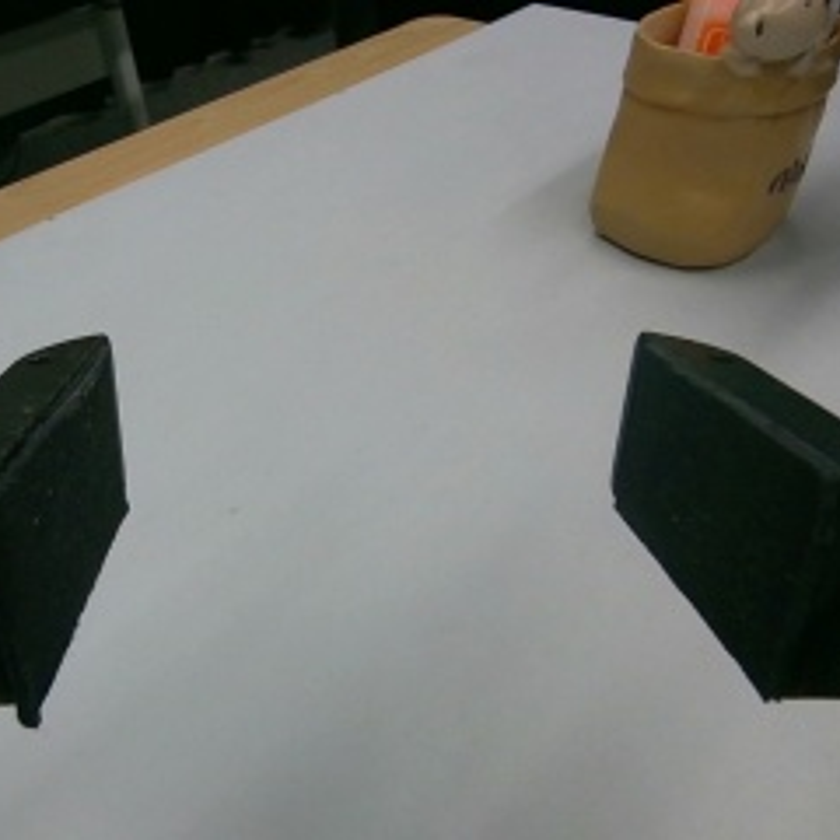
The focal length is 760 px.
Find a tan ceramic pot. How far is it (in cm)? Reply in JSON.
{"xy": [708, 152], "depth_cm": 26.9}
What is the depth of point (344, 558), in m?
0.214
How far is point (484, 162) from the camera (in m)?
0.382
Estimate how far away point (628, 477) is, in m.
0.110
